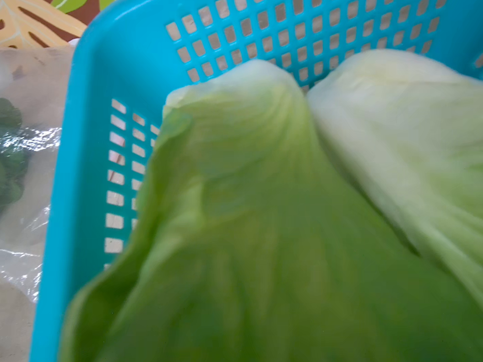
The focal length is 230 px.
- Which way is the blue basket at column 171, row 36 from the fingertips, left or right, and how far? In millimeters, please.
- That's 40 mm left.
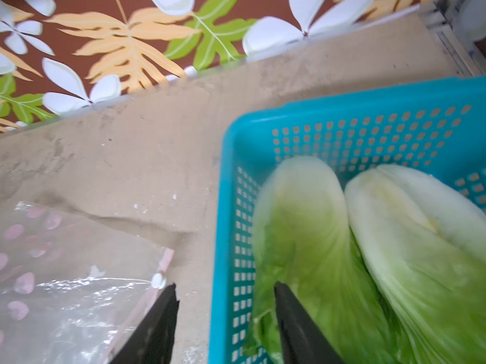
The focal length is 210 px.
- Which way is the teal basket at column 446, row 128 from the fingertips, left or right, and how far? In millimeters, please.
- That's 205 mm right.
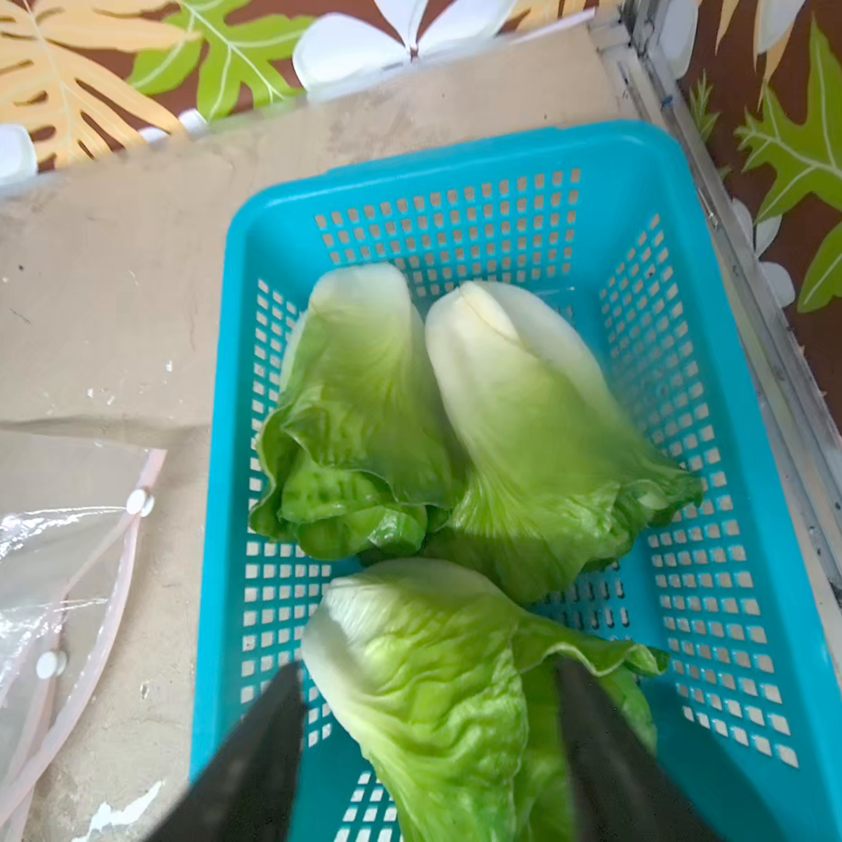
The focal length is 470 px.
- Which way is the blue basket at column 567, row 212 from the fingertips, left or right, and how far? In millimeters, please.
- That's 87 mm right.
